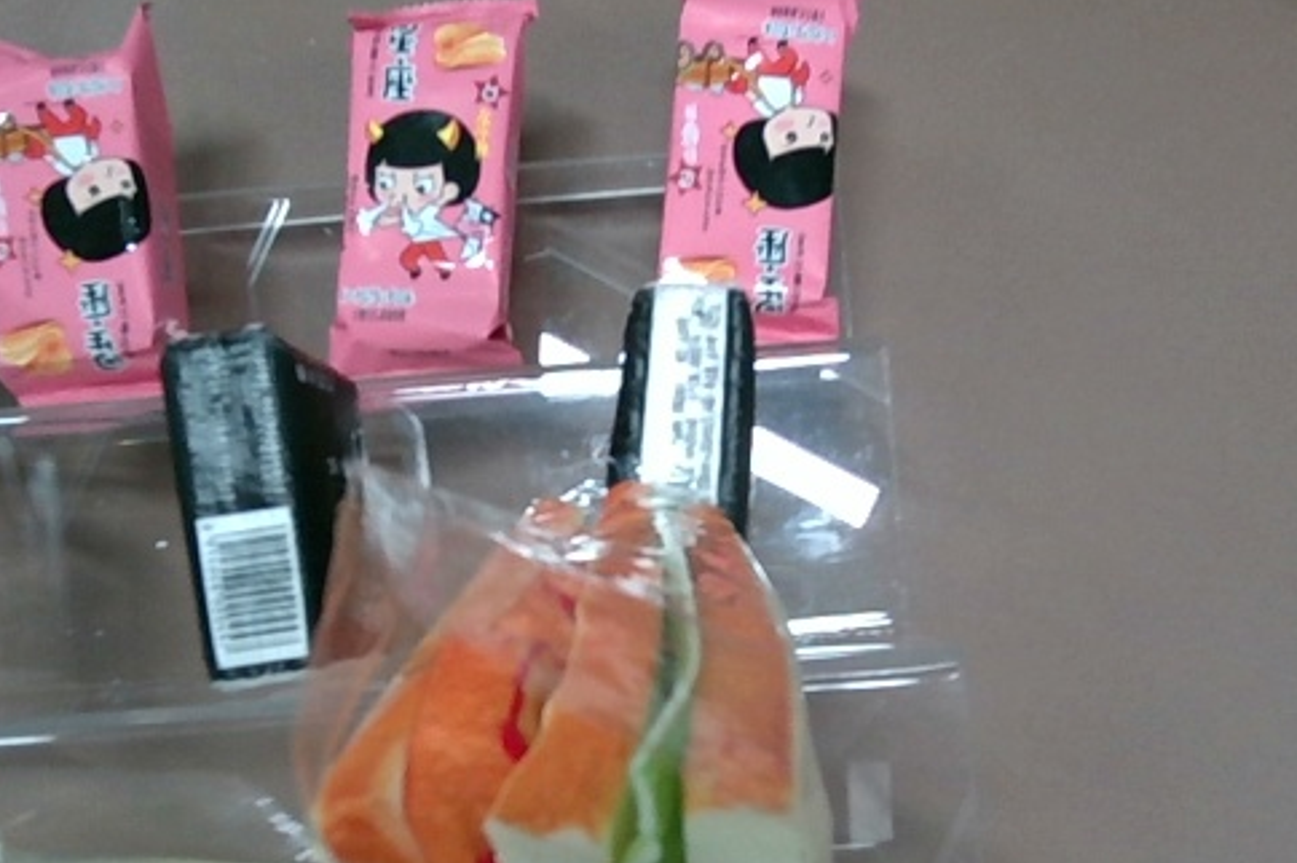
Question: If you read the photo like a line of Hebrew text, does the small black packet @ 261,419 come after or before the middle?
Options: after | before
Answer: after

Question: Going by the picture, should the small black packet @ 261,419 be shifted right or left to make it more off-centre?
Options: right | left
Answer: left

